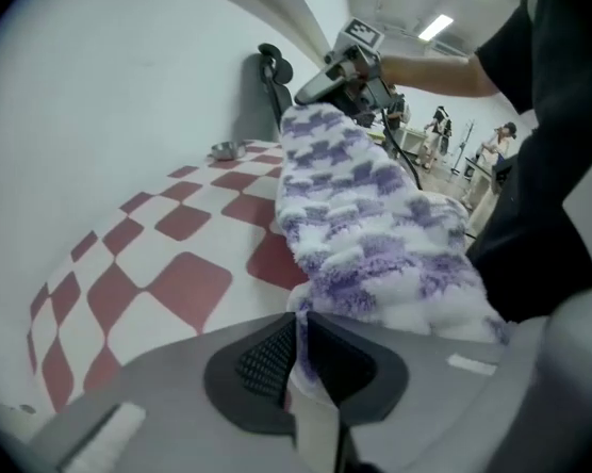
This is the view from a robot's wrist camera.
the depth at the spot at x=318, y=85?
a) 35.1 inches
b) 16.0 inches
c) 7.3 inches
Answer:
c
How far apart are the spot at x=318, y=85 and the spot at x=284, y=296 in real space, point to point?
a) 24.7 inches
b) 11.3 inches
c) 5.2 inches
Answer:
b
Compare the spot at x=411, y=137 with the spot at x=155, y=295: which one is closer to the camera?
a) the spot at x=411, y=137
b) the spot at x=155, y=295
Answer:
b
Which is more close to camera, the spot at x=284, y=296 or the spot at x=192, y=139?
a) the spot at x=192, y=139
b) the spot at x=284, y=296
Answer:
b
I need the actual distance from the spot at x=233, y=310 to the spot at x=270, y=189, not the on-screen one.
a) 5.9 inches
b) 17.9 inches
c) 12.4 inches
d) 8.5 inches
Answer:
d
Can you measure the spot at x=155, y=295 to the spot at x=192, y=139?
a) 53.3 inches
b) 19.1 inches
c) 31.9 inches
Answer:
b
